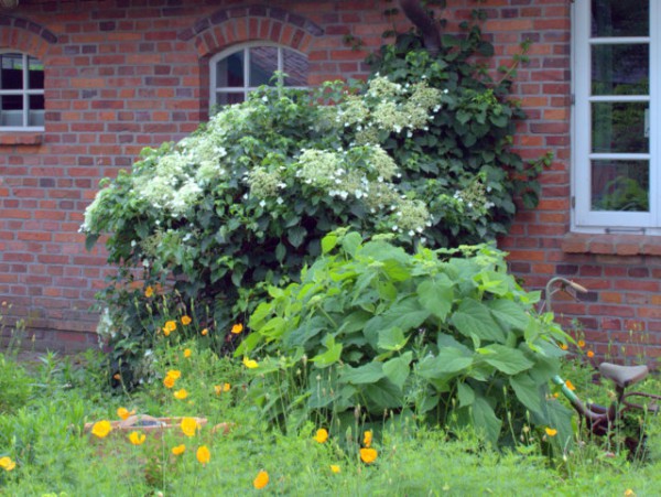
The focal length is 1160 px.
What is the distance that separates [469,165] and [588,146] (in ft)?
2.74

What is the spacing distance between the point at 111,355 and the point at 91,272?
1.75m

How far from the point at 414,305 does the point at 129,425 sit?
129cm

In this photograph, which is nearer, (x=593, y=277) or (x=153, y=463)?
(x=153, y=463)

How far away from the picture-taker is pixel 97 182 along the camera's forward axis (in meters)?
9.12

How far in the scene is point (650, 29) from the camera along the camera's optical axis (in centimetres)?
754

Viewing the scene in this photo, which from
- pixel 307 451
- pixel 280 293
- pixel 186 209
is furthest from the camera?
pixel 186 209

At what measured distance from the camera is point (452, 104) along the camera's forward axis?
24.7ft

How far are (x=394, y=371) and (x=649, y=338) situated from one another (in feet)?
11.3

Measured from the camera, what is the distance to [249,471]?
4258 mm

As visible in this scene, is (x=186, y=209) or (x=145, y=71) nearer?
(x=186, y=209)

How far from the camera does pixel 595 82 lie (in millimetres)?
7734

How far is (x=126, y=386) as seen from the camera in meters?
7.34

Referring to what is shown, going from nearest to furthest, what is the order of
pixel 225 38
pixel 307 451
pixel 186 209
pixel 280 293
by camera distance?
pixel 307 451, pixel 280 293, pixel 186 209, pixel 225 38

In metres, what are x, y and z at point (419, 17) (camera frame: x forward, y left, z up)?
(7.62, -0.58, 1.52)

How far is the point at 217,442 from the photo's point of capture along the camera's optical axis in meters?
4.55

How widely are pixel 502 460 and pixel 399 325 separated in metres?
0.92

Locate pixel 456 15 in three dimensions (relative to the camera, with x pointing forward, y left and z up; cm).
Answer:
(791, -86, 159)

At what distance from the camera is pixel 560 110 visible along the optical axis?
7.62m

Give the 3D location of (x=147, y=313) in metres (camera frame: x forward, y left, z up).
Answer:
(7.39, 1.17, -0.41)

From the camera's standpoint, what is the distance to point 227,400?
5.24 meters

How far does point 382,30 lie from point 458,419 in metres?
4.15
